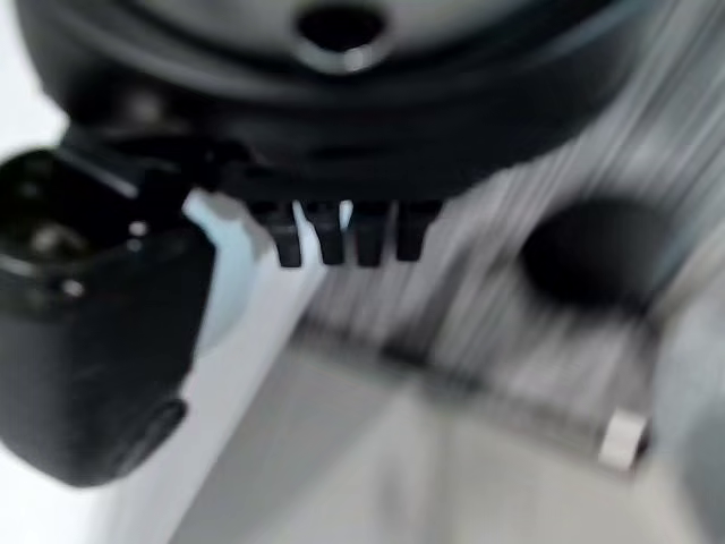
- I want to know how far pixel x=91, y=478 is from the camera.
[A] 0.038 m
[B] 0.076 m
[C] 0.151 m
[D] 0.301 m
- B
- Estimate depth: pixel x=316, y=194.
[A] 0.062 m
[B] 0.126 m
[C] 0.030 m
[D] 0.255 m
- A
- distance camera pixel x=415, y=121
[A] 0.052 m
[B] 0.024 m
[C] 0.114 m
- A
